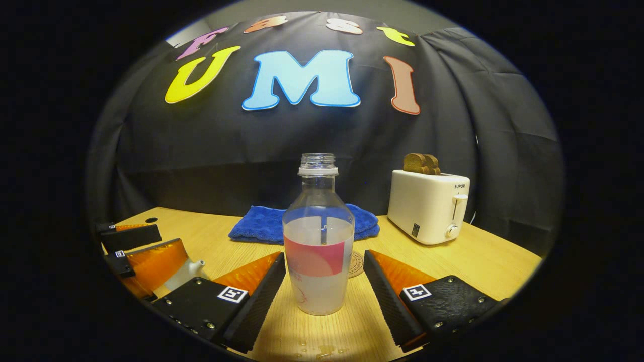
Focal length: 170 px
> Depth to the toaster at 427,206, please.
Approximately 25.6 centimetres
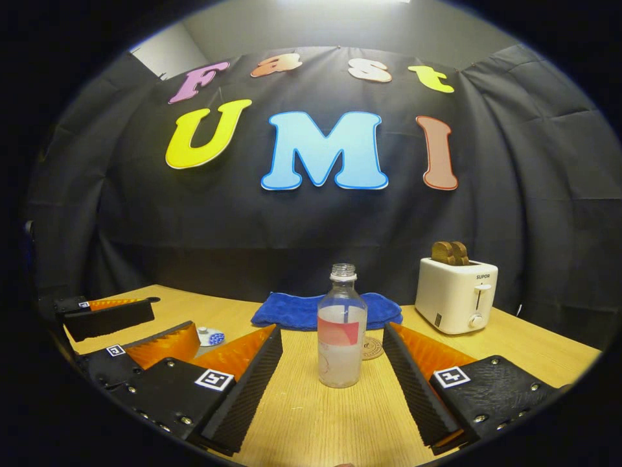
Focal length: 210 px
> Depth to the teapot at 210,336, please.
Approximately 22.2 centimetres
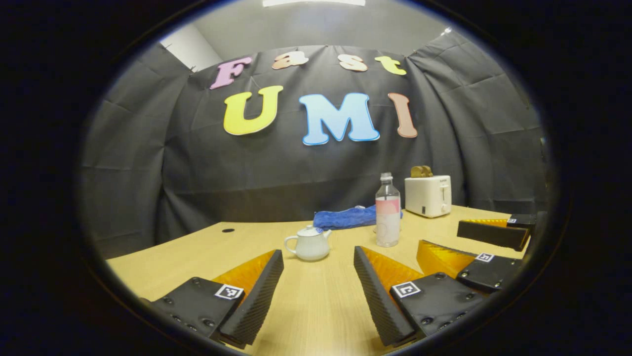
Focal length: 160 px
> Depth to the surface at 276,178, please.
Approximately 71.0 centimetres
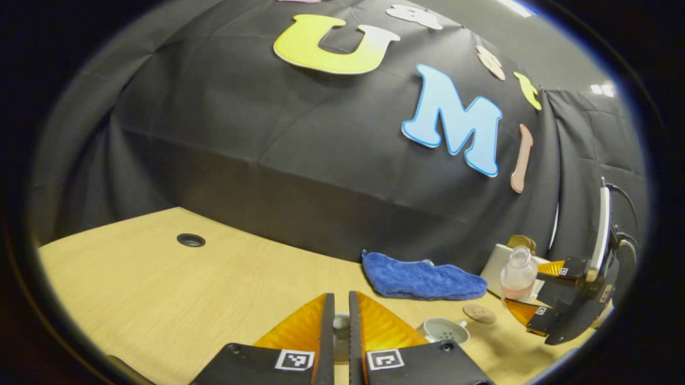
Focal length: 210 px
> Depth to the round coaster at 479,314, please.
Approximately 29.1 centimetres
